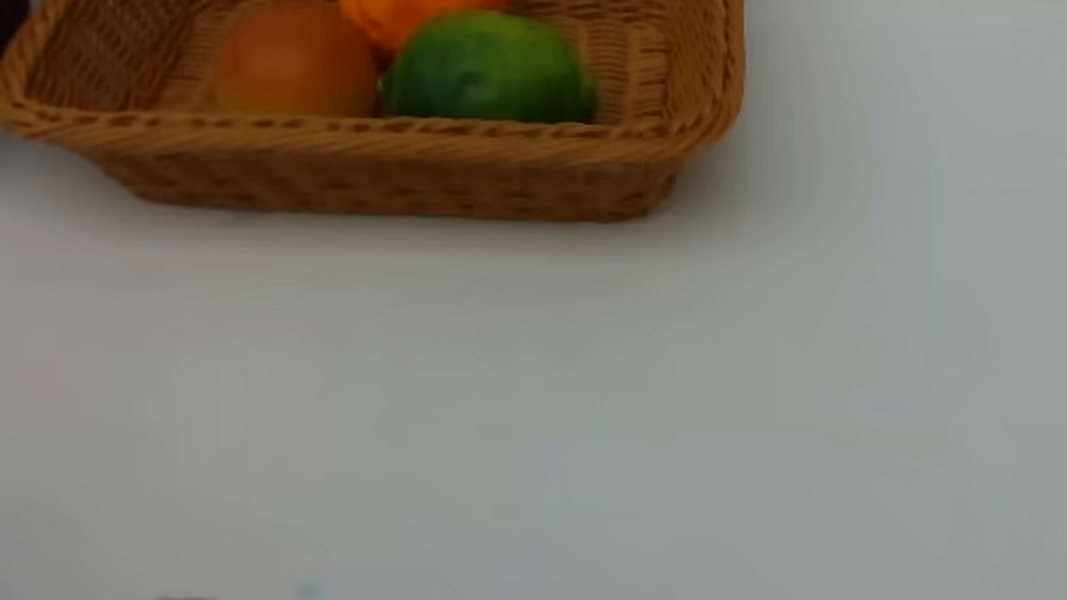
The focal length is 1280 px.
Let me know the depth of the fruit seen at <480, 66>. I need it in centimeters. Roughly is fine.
51
